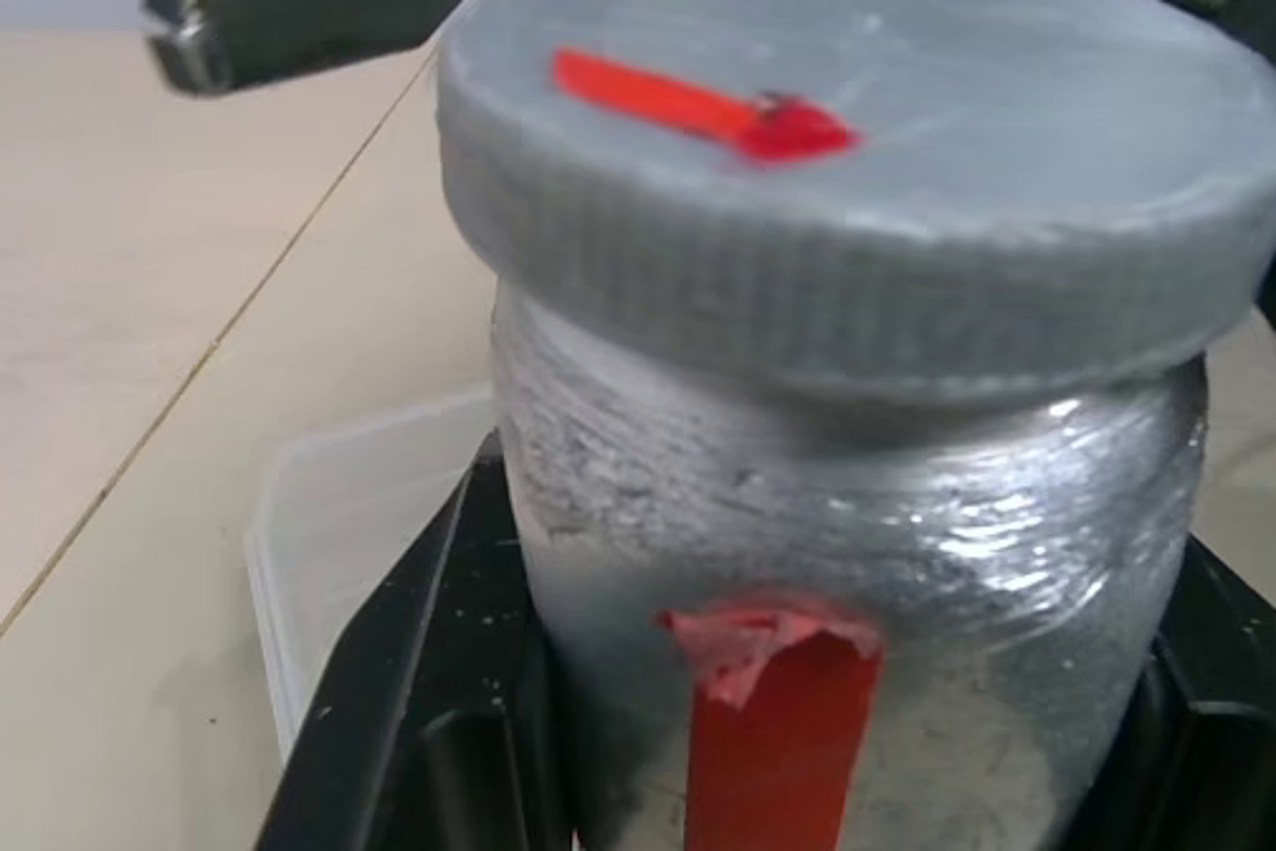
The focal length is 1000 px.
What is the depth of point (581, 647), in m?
0.062
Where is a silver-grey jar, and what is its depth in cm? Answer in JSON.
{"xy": [963, 472], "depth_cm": 5.1}
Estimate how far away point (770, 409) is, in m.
0.051
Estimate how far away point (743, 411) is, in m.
0.051
